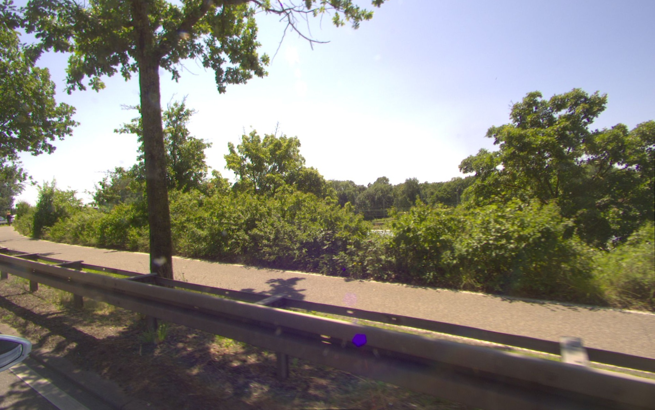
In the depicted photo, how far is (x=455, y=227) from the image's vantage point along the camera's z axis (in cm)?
650

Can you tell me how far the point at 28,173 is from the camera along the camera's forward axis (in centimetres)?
2137

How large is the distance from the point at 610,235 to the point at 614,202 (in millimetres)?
1064

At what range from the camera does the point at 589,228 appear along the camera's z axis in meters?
8.12

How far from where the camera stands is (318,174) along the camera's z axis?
37.8 ft

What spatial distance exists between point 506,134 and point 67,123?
632 inches

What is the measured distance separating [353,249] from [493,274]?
245 cm

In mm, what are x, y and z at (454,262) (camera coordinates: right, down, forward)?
(2079, 812, 5481)

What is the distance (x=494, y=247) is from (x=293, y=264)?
4026mm

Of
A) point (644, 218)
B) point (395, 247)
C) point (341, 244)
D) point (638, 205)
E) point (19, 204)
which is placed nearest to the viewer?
point (395, 247)

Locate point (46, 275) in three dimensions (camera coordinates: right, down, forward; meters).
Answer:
(-3.94, 0.86, 4.69)

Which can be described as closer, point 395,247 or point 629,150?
point 395,247

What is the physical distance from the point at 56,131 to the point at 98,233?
4.16m

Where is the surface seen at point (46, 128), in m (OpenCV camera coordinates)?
(-10.83, -3.05, 12.91)

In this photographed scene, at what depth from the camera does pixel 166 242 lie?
4731 millimetres

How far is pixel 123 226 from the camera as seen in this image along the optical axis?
12358 mm

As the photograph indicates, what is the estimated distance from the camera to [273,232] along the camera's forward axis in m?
7.80

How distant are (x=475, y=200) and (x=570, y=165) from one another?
4.30 m

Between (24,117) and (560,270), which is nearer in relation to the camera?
(560,270)

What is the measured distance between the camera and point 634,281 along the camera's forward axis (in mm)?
4348

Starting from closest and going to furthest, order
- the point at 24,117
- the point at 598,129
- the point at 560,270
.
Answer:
the point at 560,270
the point at 598,129
the point at 24,117

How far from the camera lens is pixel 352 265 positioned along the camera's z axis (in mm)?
6308
